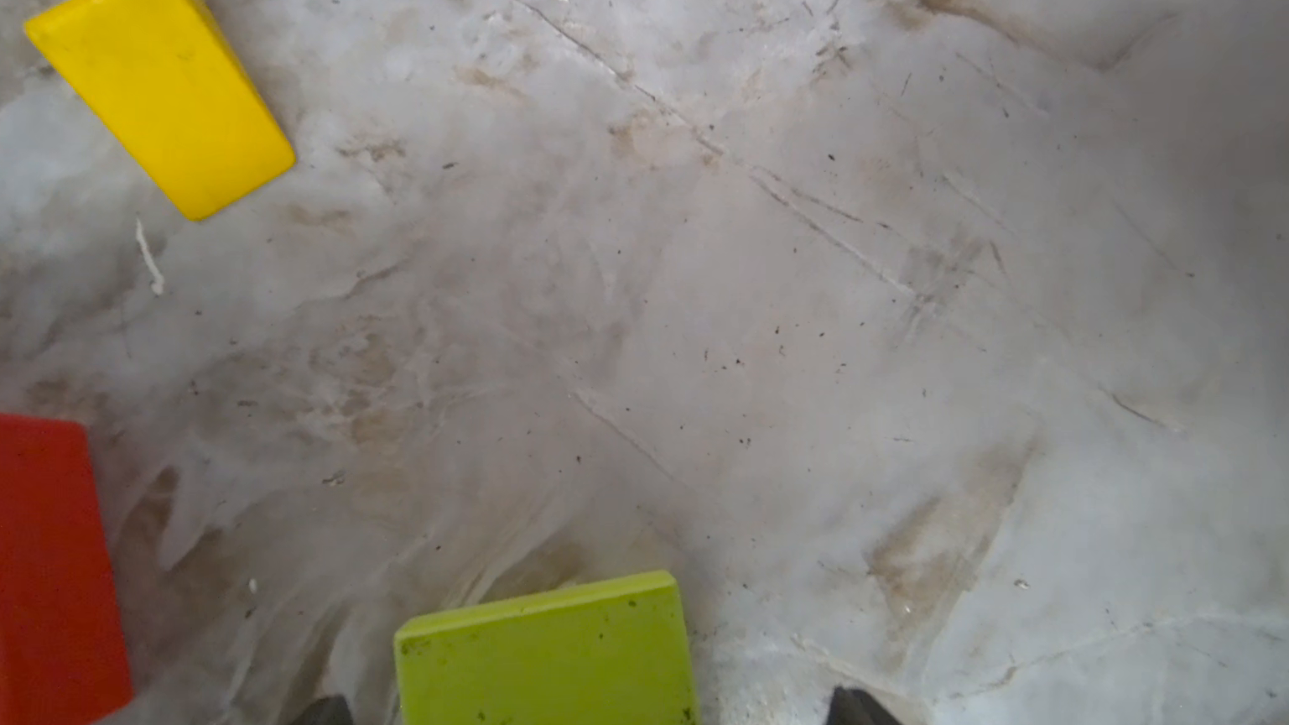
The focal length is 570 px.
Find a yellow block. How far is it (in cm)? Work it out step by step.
Location: (132, 39)
Edges: (107, 125), (231, 50)
Size in pixels = √((231 - 107)² + (125 - 50)²) = 145 px
Actual size ≈ 3.0 cm
Depth = focal length × actual size / size in pixels = 570 × 3.0 / 145 = 11.8 cm
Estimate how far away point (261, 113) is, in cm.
13.1
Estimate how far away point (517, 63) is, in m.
0.147
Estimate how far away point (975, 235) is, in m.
0.151
